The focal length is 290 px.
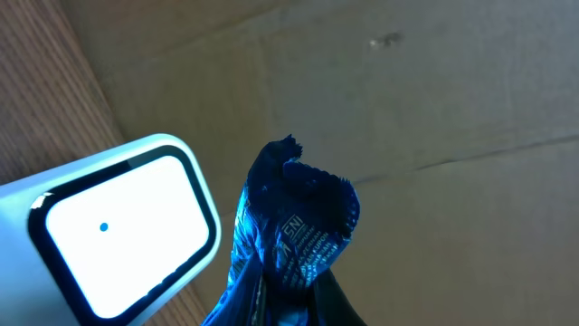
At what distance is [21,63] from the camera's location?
19.0 cm

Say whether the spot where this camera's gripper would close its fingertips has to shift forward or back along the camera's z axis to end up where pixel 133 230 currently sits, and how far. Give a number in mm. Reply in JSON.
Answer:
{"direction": "forward", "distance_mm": 54}

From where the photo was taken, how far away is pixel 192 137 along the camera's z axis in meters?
0.251

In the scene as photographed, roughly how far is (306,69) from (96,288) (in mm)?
181

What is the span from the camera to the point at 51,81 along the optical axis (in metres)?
0.207

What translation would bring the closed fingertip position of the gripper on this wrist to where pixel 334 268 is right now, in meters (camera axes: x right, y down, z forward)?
(0.043, 0.061, 0.168)

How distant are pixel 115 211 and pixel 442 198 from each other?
0.218m

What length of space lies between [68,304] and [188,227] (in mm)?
66

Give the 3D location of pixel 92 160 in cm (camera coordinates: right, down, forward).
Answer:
(-9.2, 0.0, 13.8)

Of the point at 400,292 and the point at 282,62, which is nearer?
the point at 282,62

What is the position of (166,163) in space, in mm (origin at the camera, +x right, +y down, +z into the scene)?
(-70, 1, 170)

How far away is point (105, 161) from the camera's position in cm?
14.2

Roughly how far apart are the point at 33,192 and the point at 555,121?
291 mm

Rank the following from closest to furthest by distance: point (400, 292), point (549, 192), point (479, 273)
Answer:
point (549, 192) → point (479, 273) → point (400, 292)

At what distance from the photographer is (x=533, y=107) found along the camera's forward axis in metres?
0.192

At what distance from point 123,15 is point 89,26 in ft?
0.114

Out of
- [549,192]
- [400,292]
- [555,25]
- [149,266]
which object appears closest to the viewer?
[149,266]

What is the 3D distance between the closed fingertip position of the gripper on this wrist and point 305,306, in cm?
2.1

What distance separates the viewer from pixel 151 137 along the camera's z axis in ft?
0.546

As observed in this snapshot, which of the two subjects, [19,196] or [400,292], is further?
[400,292]

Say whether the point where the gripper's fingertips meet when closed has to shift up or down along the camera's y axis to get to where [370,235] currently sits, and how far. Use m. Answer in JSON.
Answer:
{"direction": "down", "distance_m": 0.027}

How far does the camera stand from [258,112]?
0.233 m

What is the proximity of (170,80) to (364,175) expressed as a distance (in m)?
0.174

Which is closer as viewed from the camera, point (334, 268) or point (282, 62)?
point (282, 62)

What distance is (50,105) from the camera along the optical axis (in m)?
0.202

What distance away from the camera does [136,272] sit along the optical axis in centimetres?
14.7

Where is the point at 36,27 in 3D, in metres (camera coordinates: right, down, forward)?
(-0.177, -0.095, 0.206)
